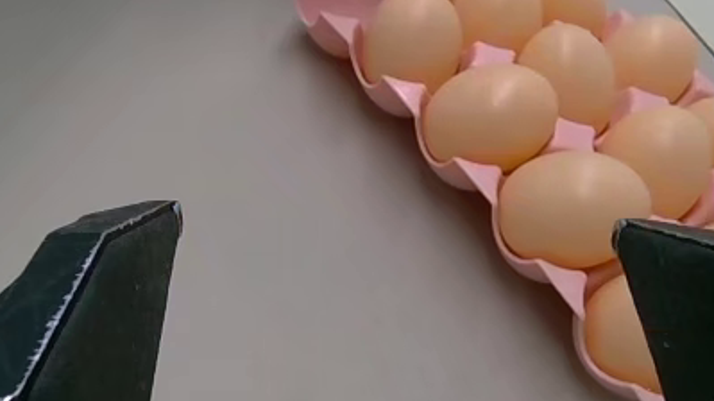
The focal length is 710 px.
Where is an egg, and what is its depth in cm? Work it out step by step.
Position in the image: (491, 117)
Opposite edges: (426, 106), (553, 124)
Apparent size = √((553 − 426)² + (124 − 106)²) = 128 px
Physical size ≈ 4.8 cm
Distance = focal length × physical size / apparent size = 710 × 4.8 / 128 = 26.6 cm
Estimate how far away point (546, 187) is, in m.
0.23
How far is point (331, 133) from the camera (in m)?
0.29
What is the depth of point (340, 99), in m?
0.31
